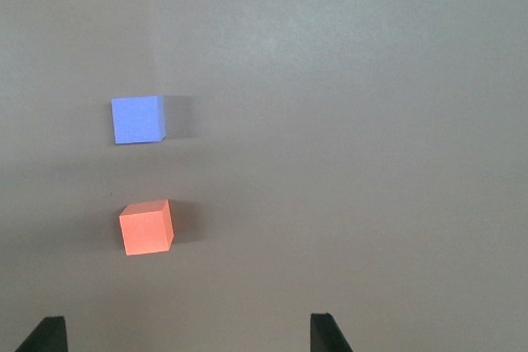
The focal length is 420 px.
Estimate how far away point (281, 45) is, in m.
0.581
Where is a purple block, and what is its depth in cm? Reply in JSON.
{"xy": [137, 119], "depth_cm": 55.0}
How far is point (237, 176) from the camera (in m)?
0.625
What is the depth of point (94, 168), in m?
0.631
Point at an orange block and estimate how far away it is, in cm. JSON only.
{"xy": [145, 228], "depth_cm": 57.9}
